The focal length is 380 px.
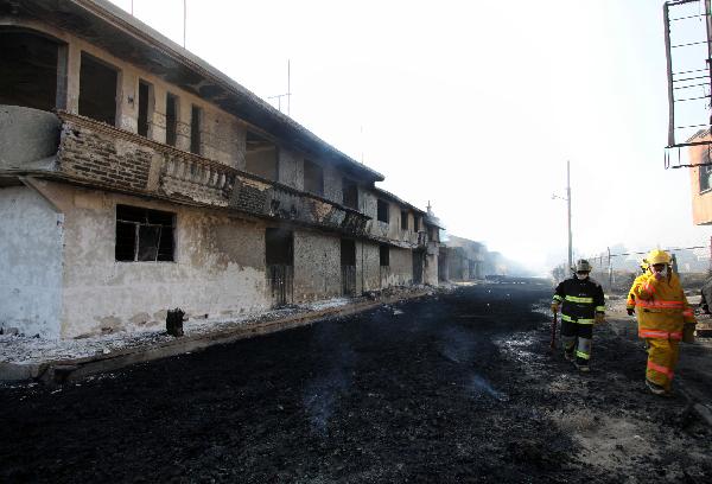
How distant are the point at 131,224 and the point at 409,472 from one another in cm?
826

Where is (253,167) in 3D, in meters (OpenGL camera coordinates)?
(-4.16, 3.00, -15.36)

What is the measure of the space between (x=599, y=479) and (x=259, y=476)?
8.01 ft

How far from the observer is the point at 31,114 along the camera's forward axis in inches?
262

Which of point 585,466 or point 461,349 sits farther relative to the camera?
point 461,349

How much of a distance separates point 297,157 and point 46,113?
28.7 ft

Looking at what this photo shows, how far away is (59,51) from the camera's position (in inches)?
283

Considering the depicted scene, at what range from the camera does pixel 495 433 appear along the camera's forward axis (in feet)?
11.4

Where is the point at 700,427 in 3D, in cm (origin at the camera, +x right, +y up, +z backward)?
(322, -173, -354)

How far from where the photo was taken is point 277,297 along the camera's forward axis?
13367mm

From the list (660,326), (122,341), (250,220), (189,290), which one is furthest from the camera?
(250,220)

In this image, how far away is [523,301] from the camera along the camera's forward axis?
1850 centimetres

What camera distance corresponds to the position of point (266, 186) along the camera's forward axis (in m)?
11.7

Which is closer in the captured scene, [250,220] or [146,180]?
[146,180]

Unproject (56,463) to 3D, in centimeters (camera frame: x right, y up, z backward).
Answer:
(-236, -174, -298)

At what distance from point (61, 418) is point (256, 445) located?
89.7 inches

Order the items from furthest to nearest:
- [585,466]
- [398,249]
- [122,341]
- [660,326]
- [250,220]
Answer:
[398,249] → [250,220] → [122,341] → [660,326] → [585,466]

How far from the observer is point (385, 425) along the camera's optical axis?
3.70 m

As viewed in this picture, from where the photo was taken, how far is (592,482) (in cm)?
266

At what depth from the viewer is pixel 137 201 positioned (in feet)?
28.2

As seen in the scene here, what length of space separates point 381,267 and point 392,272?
68.0 inches

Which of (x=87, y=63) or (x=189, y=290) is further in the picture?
(x=189, y=290)

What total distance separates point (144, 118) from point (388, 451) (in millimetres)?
11044
